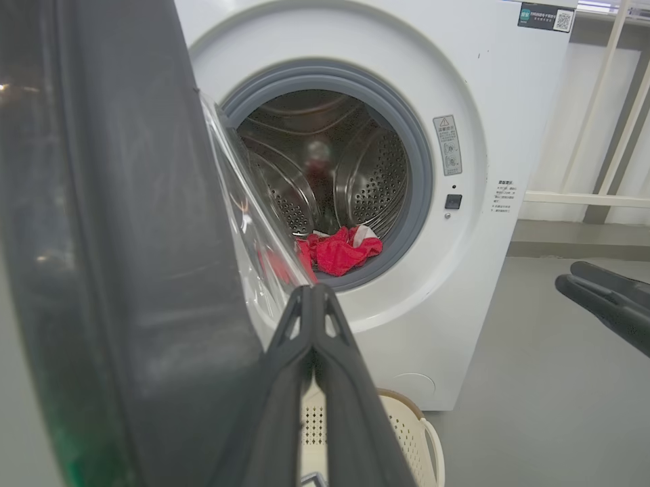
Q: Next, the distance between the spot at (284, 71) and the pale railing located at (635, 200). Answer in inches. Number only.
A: 68.4
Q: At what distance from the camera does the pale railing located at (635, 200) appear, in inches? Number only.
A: 55.5
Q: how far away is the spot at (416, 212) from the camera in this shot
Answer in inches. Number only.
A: 18.8
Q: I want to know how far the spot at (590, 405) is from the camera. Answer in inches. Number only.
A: 27.3
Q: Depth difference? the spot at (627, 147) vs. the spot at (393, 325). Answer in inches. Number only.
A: 32.7
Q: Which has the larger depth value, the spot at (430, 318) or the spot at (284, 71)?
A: spot at (430, 318)
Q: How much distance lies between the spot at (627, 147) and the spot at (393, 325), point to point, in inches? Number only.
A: 60.6
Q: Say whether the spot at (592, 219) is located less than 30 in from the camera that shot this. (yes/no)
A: no
